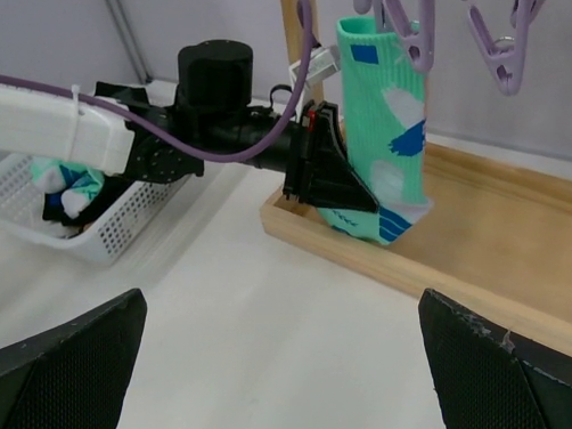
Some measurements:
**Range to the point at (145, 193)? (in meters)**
0.654 meters

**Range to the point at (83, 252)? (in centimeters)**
58.4 centimeters

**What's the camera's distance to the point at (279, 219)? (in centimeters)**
62.1 centimeters

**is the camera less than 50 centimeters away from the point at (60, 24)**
no

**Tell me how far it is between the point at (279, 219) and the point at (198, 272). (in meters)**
0.137 meters

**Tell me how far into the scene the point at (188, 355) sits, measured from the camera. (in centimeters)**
54.1 centimeters

